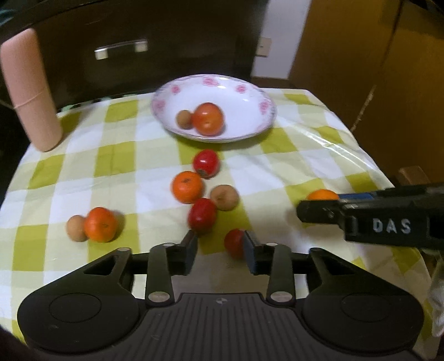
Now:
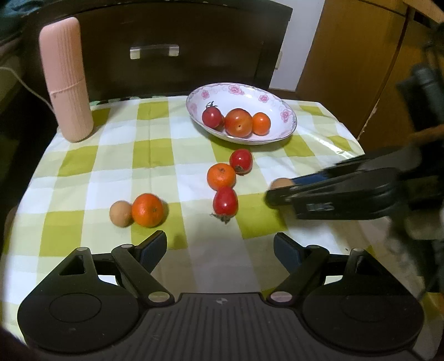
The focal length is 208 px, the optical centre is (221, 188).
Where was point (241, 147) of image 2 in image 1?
[208, 147]
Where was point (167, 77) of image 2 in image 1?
[138, 73]
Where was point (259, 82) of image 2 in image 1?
[239, 71]
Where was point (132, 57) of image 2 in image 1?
[98, 57]
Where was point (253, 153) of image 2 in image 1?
[224, 153]
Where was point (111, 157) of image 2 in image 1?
[76, 166]
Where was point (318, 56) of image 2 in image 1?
[310, 42]
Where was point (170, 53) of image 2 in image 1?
[136, 49]
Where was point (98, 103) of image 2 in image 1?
[71, 107]
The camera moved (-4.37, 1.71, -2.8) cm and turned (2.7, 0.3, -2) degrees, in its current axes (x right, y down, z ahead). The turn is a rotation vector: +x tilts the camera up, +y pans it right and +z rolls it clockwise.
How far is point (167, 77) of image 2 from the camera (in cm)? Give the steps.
Match in image 1: (138, 73)
Lens distortion: too large to triangulate
Depth ≈ 37.3 cm
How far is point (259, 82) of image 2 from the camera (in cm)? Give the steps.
Match in image 1: (239, 71)
Lens distortion: too large to triangulate
Depth ≈ 44.9 cm
